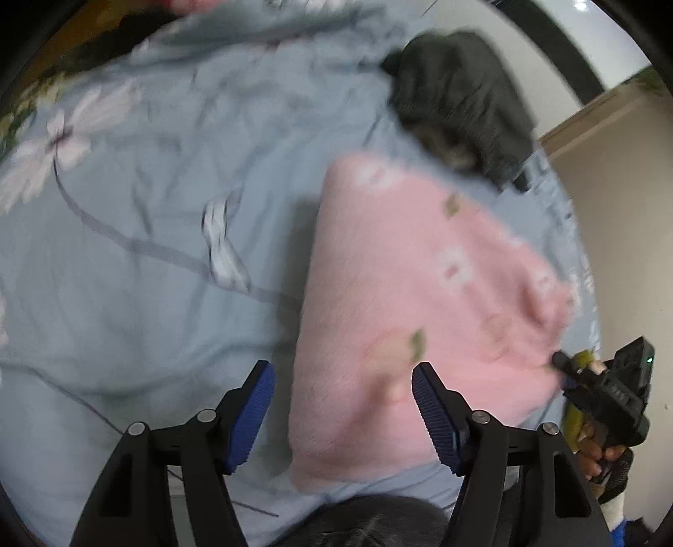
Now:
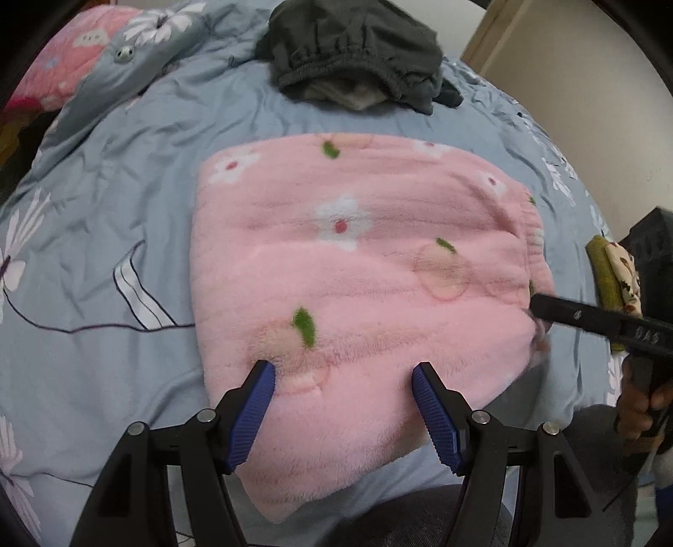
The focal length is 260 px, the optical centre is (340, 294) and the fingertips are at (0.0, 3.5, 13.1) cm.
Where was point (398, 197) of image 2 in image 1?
[485, 268]
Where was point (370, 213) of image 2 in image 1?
[466, 273]
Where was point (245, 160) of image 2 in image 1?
[386, 179]
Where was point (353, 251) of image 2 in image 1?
[450, 297]
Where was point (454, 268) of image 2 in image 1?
[503, 337]
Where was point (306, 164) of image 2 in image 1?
[432, 209]
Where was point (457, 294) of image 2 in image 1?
[497, 357]
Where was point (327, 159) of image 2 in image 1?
[447, 213]
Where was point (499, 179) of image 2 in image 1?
[549, 280]
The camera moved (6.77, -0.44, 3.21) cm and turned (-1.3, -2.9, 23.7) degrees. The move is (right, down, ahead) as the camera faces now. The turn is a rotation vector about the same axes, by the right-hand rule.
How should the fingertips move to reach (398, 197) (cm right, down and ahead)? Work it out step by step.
Same point in image 1: (485, 268)
Lens distortion: too large to triangulate
Estimated depth ≈ 15.8 cm
Right of the camera ≈ 3.8 cm
Down from the camera ≈ -6.3 cm
Offset = (right, down, depth) - fingertips = (3.8, -6.3, 15.8) - (0.0, 3.5, 13.1) = (3.8, -9.8, 2.7) cm
Would the fingertips close on that exact spot? no
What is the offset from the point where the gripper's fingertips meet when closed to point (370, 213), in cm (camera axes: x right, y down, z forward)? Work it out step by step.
Same point in image 1: (466, 273)
Lens distortion: too large to triangulate
Estimated depth ≈ 15.4 cm
Right of the camera ≈ 1.9 cm
Down from the camera ≈ -5.0 cm
Offset = (right, down, depth) - fingertips = (1.9, -5.0, 15.4) - (0.0, 3.5, 13.1) = (1.9, -8.5, 2.3) cm
Would the fingertips close on that exact spot? no
